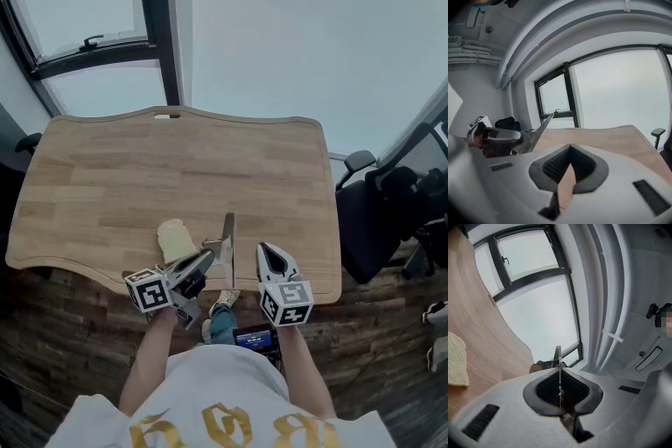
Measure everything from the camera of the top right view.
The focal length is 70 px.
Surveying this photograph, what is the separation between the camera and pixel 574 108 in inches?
40.12

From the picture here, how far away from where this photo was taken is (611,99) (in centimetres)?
74.5

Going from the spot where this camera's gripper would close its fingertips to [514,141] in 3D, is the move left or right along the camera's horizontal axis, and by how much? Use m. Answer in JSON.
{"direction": "left", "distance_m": 0.108}

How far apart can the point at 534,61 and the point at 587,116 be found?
55.45 inches

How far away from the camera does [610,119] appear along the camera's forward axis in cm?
79.4

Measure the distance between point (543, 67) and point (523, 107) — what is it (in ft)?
3.254

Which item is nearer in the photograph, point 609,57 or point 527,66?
point 609,57

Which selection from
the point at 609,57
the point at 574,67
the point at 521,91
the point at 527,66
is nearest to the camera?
the point at 609,57

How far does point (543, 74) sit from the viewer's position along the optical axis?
131.6 centimetres

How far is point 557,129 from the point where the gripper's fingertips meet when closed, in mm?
825

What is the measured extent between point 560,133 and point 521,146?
0.656 metres

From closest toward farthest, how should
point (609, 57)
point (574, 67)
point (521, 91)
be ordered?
point (609, 57) → point (574, 67) → point (521, 91)

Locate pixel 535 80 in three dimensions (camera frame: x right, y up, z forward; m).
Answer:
(-0.609, 0.755, 1.481)

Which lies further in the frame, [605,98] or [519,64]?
[519,64]

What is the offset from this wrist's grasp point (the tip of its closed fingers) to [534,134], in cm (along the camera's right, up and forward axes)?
(-6.3, 0.3, 3.0)

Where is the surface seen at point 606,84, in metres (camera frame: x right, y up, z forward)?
(0.645, 0.389, 0.750)

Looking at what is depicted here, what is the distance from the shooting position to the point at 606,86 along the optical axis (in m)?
0.754

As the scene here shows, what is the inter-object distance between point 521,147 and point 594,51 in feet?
4.194

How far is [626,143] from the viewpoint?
262 mm

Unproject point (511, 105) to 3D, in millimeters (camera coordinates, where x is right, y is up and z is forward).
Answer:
(-1318, 175, 1608)

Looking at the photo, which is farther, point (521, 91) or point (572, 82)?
point (521, 91)

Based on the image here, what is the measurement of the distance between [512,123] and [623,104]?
6.670ft

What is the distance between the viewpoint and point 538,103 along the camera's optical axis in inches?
60.83

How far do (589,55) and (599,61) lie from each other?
189 mm

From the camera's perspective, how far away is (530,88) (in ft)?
4.736

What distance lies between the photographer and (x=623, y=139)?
31.5 cm

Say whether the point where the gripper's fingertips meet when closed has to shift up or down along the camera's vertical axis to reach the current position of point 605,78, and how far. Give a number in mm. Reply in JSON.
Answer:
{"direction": "up", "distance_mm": 525}
